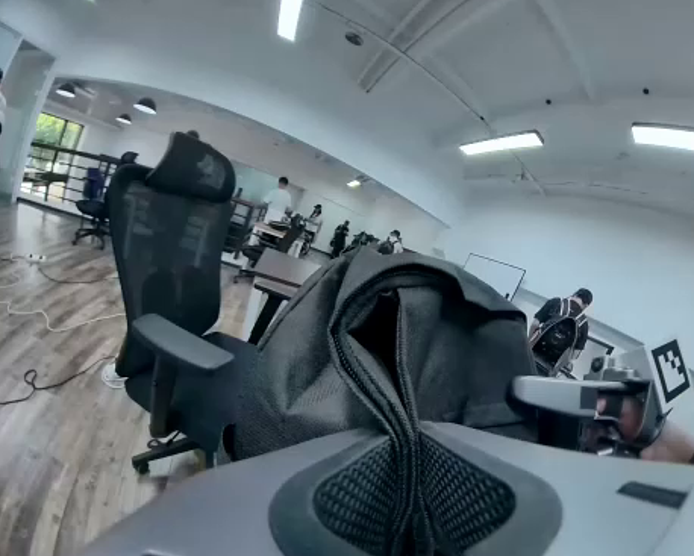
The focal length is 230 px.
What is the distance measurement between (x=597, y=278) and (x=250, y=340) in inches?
141.57

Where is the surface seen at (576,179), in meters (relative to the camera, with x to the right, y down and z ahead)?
(2.998, -1.525, 2.072)

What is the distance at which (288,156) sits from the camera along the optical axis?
5270 millimetres

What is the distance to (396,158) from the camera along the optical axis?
12.425 feet

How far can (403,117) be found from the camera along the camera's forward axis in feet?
11.345

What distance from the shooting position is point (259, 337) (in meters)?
1.015

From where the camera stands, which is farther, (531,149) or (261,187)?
(261,187)

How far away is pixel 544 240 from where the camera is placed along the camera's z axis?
257.9 centimetres

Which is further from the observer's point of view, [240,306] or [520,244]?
[520,244]

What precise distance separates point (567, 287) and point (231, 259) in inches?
195.09

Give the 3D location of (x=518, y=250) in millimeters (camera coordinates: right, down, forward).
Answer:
(2604, -508, 2906)

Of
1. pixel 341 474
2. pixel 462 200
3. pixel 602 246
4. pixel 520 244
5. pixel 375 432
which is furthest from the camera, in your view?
pixel 462 200

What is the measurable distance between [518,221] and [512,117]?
1.666m

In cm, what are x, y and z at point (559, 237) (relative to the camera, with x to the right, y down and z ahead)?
(295.6, -70.9, 238.5)

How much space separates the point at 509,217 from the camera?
3227mm

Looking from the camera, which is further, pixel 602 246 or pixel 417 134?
pixel 417 134

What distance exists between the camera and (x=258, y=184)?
5323mm

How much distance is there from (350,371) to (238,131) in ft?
20.571

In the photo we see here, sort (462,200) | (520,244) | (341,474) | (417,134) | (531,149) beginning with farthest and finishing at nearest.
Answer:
(462,200), (417,134), (520,244), (531,149), (341,474)

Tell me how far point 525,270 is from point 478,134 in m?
2.192

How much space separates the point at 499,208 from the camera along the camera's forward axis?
136.46 inches

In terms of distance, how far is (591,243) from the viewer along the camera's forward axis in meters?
1.955

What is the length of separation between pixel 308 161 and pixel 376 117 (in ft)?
7.759
